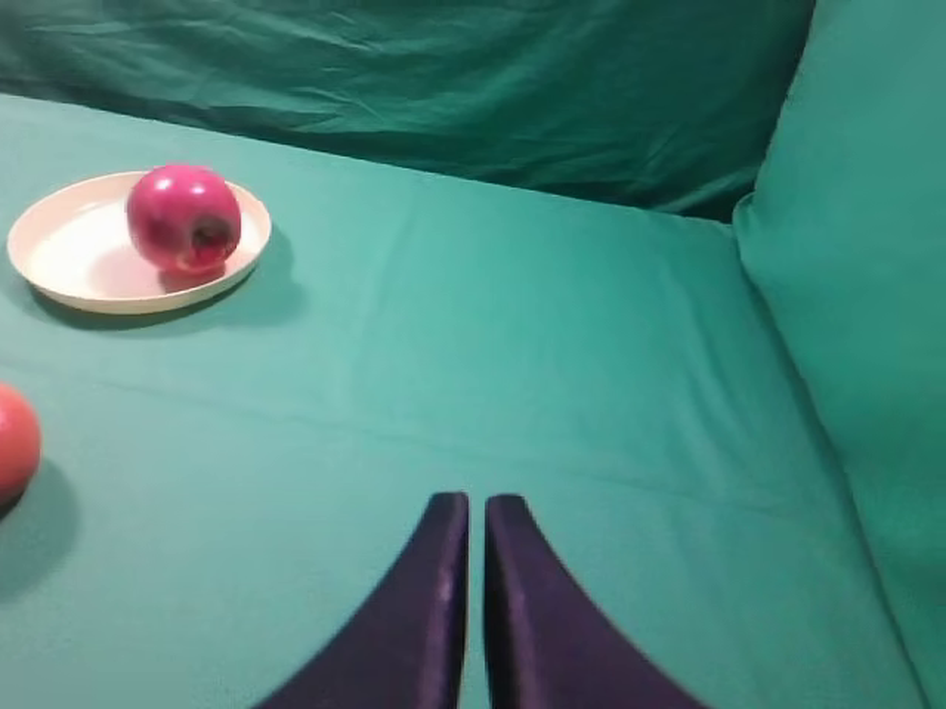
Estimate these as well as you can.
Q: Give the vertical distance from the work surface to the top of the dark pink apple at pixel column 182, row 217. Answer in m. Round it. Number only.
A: 0.09
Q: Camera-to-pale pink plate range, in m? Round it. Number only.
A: 0.57
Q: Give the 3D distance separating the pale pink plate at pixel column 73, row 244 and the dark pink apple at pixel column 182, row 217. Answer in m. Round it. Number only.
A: 0.13
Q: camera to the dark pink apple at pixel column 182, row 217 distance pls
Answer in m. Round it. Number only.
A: 0.51
